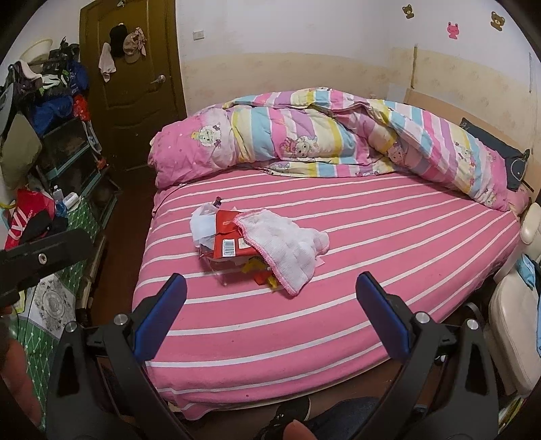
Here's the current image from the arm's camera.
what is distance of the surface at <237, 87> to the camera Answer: As far as I can tell, the surface at <237, 87> is 148.8 cm from the camera.
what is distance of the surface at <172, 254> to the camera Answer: As far as I can tell, the surface at <172, 254> is 48.0 cm from the camera.
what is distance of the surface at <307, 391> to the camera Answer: As far as I can tell, the surface at <307, 391> is 31.6 cm from the camera.
